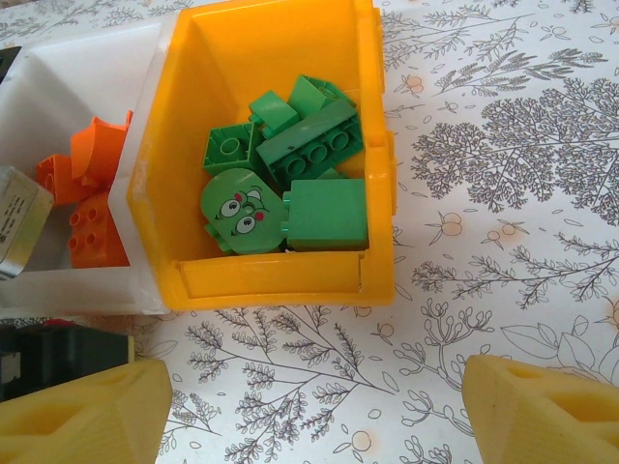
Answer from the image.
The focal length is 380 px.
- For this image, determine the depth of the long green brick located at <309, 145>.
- 0.231 meters.
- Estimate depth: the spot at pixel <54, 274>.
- 0.208 meters.
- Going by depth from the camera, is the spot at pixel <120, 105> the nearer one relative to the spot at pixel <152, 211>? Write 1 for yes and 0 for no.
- 0
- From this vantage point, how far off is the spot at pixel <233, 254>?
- 0.210 meters.
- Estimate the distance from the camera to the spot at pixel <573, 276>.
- 0.193 meters.
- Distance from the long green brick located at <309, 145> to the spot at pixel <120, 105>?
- 0.168 meters.
